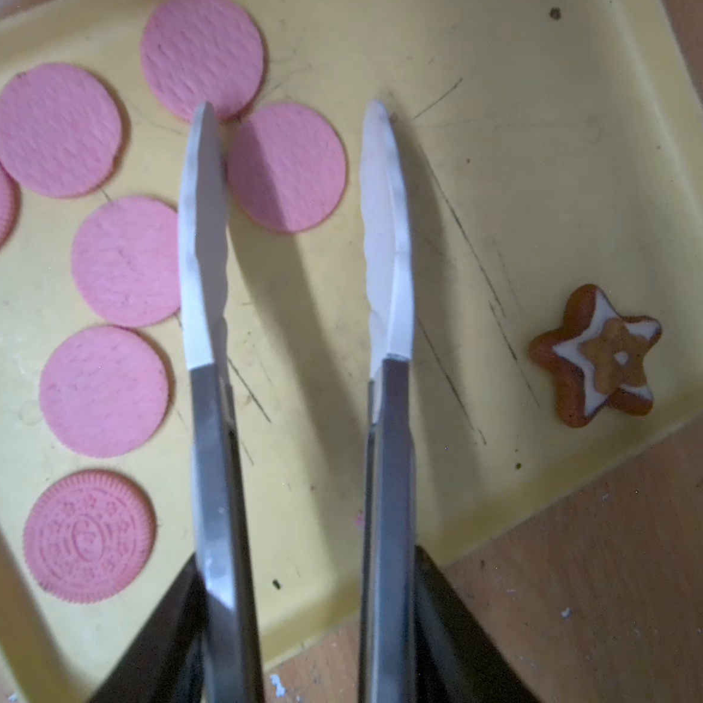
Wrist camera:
Hooking the brown star-shaped biscuit and towing it leftward across the picture would take it which way, away from the centre or toward the centre?
toward the centre
If each half of the frame held a separate inventory, which half's inventory, right or left, would contain the yellow tray at <568, 180>?
right
Of the left or right border of the picture, which does the brown star-shaped biscuit sit away from?
left
